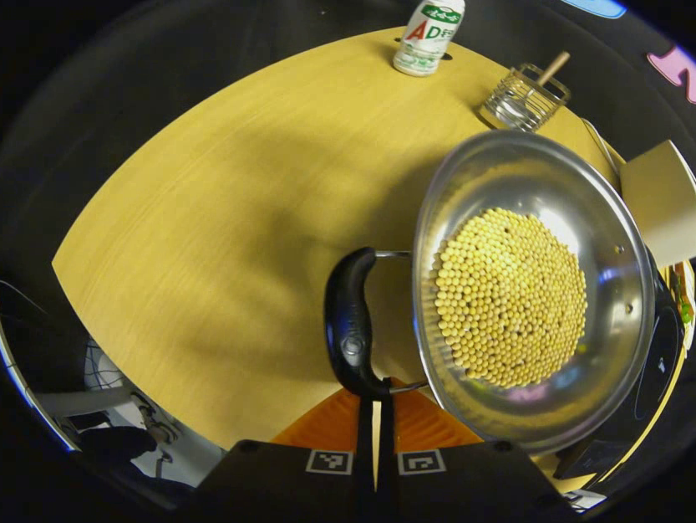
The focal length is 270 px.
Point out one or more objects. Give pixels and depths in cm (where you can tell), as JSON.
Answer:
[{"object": "wire basket", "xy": [524, 99]}, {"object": "wooden table", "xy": [218, 220], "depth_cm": 18.6}, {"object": "steel pot", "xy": [594, 229], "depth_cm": 19.1}, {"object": "small bottle", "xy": [431, 17]}, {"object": "black induction cooktop", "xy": [664, 355]}, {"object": "white toaster", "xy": [669, 204]}]

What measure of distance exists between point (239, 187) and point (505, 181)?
233 mm

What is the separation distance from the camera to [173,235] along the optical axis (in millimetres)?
177

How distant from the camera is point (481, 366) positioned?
0.171 metres

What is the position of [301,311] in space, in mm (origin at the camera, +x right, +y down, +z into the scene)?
(-32, 38, 175)

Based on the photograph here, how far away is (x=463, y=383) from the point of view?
0.164 m

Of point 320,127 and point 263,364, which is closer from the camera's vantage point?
point 263,364

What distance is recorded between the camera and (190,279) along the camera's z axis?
0.170 metres

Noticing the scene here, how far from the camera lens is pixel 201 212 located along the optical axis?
0.185 meters

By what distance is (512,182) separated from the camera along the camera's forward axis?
20.6cm

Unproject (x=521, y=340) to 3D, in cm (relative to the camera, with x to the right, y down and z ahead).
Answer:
(14.2, 7.6, 17.8)

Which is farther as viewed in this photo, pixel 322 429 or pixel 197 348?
pixel 197 348

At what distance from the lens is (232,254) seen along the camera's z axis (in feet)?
0.590

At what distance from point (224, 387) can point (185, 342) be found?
0.045 meters

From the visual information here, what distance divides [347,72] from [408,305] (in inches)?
12.78

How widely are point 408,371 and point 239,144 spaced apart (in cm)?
25.4

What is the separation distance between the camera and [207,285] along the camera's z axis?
17.1 cm
